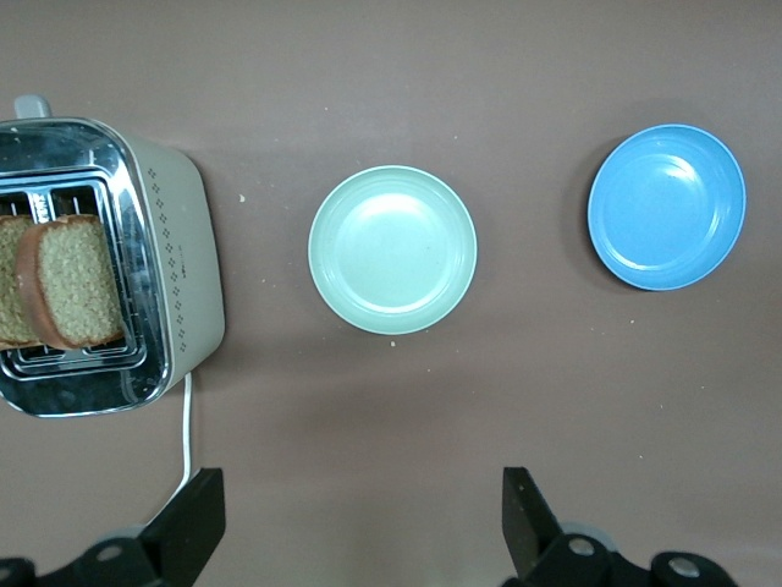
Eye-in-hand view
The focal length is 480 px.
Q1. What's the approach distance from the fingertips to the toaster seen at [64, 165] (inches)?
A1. Approx. 9 inches

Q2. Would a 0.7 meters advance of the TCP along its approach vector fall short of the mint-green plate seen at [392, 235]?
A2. No

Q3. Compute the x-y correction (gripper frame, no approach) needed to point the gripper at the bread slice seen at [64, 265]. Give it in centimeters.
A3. Left 25 centimeters, then up 7 centimeters

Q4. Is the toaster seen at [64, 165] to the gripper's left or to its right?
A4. Left

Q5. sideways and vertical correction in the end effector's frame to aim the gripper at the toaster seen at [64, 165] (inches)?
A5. Left 10 inches, then up 6 inches

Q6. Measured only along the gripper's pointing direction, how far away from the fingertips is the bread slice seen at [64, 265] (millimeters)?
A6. Approx. 207 millimeters

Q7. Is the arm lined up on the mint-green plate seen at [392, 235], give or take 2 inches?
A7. No

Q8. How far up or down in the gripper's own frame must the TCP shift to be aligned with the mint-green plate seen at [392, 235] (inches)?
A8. Up 4 inches

